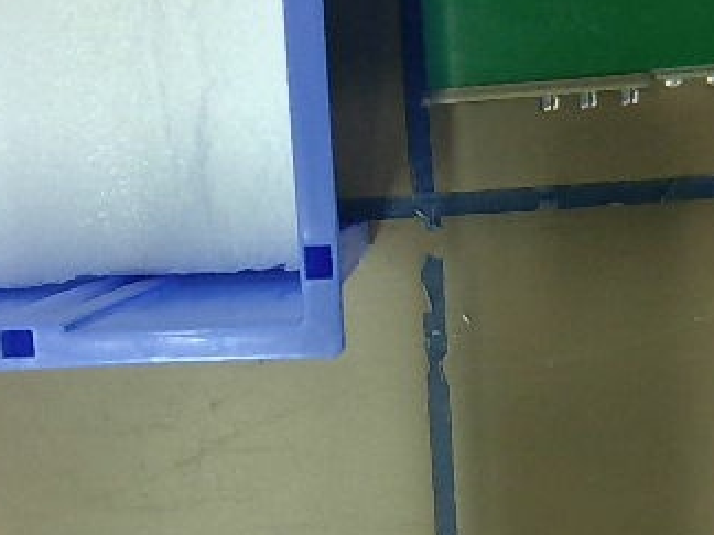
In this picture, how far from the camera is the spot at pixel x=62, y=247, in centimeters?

42.5

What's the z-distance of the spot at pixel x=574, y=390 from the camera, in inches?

17.7

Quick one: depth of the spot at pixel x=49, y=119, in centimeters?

42.0

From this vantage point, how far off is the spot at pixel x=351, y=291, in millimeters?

452

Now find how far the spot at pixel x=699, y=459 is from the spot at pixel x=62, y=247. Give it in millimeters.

290

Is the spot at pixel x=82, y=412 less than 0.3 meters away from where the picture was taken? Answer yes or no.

No

